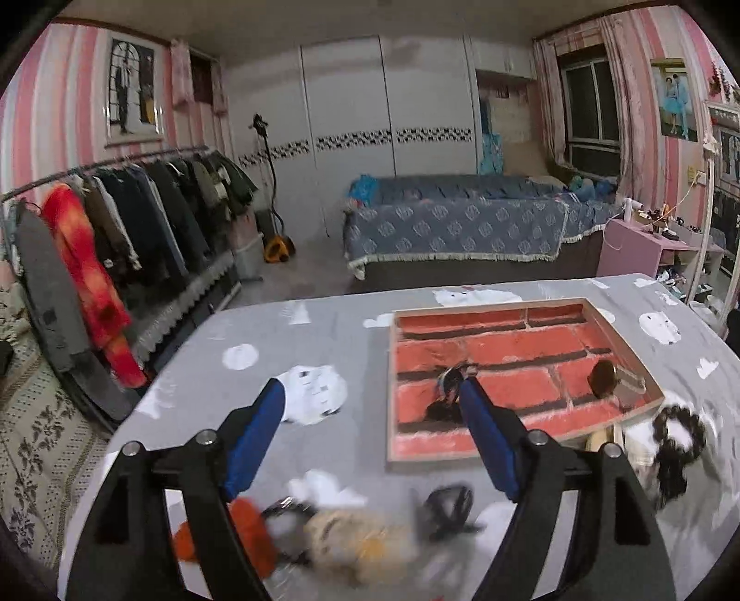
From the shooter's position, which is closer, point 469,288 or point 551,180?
point 469,288

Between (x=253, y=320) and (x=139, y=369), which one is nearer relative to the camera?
(x=253, y=320)

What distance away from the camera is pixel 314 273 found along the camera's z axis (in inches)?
102.33

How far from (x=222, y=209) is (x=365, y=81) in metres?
2.199

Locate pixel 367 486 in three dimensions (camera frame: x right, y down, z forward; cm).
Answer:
(-0.3, 16.6, 22.2)

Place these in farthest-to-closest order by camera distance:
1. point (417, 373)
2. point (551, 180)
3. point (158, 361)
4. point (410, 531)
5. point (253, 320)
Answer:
point (551, 180) > point (158, 361) > point (253, 320) > point (417, 373) > point (410, 531)

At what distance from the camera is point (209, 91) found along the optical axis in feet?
7.255

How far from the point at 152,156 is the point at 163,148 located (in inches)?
23.53

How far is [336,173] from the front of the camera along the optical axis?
3086 mm

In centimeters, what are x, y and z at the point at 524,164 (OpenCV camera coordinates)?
(195.9, -176.5, 292.7)

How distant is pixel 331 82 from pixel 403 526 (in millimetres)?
3615

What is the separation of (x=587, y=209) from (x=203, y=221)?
8.458 ft

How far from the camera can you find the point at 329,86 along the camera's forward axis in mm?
2547

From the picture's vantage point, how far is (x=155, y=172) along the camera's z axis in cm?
117.5

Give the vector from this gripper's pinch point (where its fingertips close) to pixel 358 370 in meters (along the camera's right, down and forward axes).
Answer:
(-0.016, 0.051, 0.230)

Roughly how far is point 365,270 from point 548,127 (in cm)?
300.0

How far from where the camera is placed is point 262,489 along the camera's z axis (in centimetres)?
21.8

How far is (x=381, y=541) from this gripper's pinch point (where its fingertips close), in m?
0.150

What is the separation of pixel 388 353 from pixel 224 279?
2216mm

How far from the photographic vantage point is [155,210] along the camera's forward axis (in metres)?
1.171

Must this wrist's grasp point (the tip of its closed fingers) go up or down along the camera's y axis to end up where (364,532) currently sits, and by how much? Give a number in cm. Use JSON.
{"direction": "down", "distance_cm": 13.8}

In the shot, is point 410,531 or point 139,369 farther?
point 139,369

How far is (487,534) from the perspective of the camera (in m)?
0.160

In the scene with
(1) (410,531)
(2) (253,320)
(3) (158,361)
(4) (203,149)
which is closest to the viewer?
(1) (410,531)

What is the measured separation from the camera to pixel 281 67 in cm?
236.2

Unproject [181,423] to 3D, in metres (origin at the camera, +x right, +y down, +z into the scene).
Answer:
(-0.244, 0.155, 0.285)

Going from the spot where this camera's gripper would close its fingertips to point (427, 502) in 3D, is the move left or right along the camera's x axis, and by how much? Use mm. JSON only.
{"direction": "right", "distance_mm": 49}
